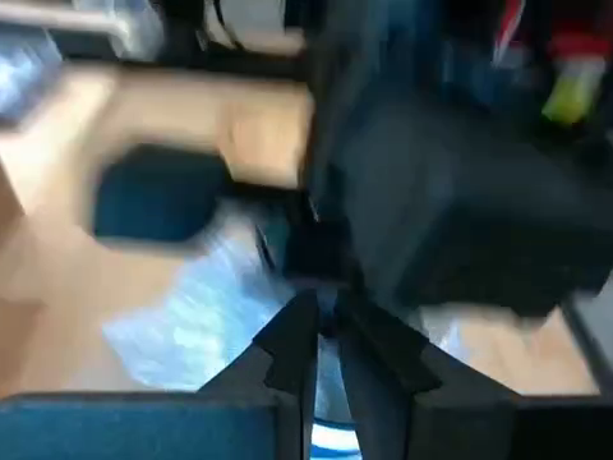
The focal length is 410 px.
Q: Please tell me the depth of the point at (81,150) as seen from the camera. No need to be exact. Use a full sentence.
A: The depth of the point at (81,150) is 39cm.
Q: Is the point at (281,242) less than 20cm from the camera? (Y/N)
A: Y
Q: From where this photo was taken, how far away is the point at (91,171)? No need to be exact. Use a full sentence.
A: The camera sees the point at (91,171) at a depth of 37cm.
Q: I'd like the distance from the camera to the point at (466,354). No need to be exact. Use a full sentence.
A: The camera is separated from the point at (466,354) by 30cm.
